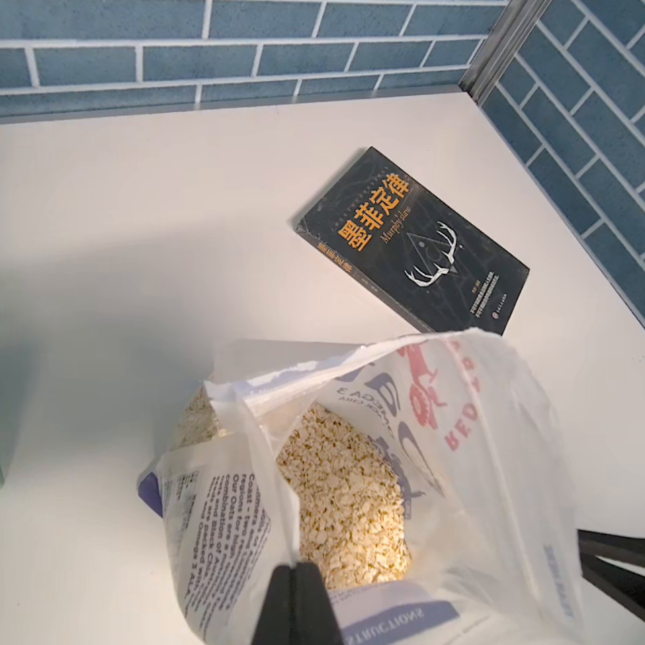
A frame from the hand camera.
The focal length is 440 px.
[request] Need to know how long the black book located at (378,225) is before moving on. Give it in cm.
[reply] 21 centimetres
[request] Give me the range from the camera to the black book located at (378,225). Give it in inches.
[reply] 17 inches
